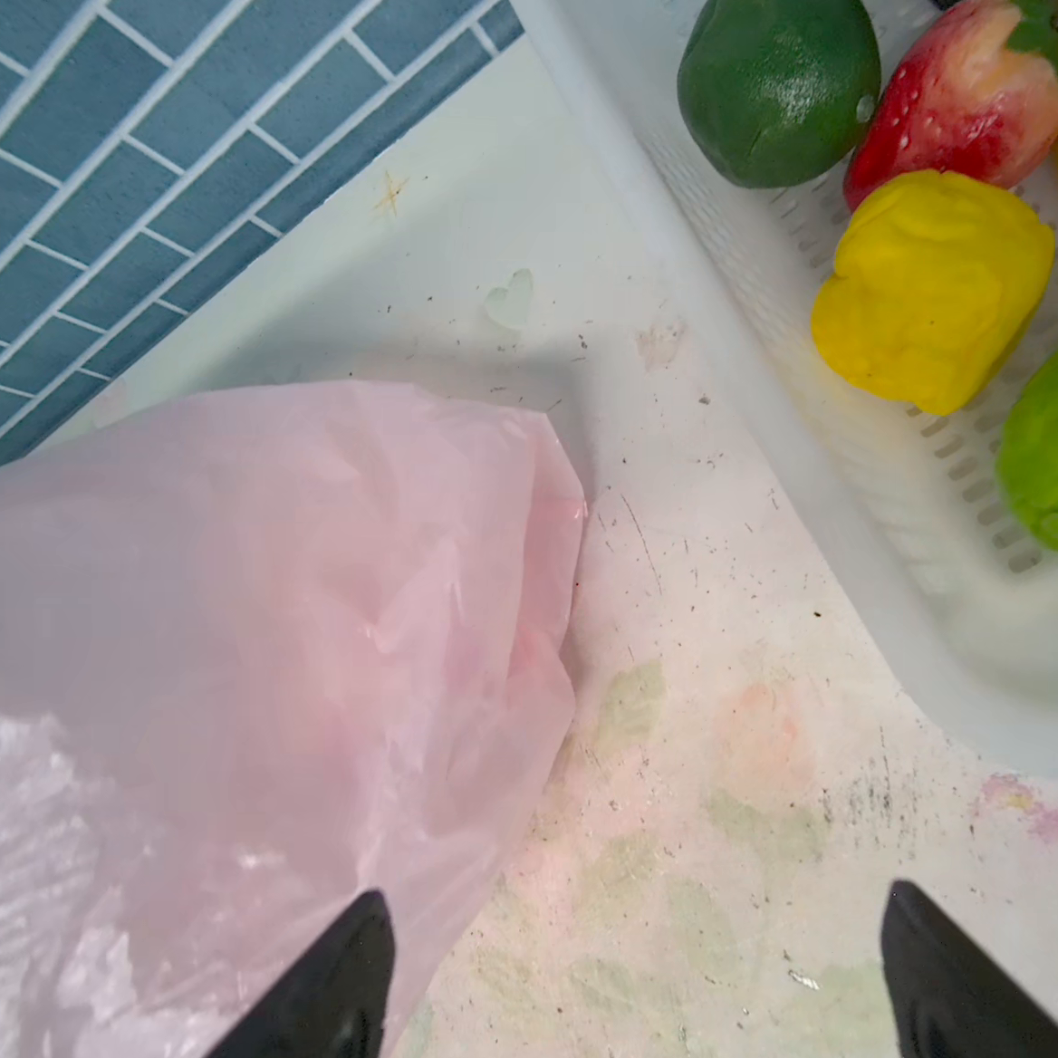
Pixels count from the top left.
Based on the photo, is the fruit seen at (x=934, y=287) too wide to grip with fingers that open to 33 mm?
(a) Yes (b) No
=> (a)
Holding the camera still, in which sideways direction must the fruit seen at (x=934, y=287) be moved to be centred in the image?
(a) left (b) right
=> (a)
